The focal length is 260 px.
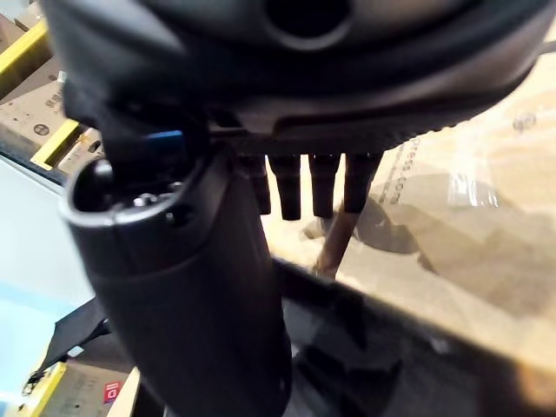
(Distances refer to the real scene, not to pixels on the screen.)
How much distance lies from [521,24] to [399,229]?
0.088 m

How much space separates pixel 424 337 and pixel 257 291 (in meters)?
0.068

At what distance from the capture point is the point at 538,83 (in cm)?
11.8

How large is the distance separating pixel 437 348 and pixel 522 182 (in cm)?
7.2

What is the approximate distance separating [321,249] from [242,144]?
0.262ft

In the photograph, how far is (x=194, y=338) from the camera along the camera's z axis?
52mm

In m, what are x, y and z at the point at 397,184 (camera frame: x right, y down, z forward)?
(0.058, -0.014, 0.134)

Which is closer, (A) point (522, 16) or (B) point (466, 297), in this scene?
(A) point (522, 16)

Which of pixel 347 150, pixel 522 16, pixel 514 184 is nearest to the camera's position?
pixel 522 16

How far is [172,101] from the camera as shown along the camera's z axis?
4.9cm

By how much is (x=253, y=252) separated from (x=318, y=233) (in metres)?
0.079

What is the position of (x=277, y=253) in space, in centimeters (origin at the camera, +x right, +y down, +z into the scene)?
(-0.3, 2.3, 14.6)

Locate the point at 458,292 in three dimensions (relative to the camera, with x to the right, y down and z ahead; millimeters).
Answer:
(63, 29, 94)

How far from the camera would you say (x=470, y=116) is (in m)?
0.058

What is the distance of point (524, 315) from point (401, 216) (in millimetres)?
55

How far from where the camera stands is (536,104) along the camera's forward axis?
0.114 m

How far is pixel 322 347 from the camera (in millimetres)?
113

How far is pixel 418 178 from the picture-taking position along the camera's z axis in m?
0.129

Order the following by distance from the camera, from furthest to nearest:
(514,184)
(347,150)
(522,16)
1. (514,184)
2. (347,150)
3. (522,16)

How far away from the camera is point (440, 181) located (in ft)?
0.399

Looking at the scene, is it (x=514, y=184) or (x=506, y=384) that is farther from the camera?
(x=514, y=184)

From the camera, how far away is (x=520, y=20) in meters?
0.041

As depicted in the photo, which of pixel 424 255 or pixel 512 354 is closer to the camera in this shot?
pixel 512 354
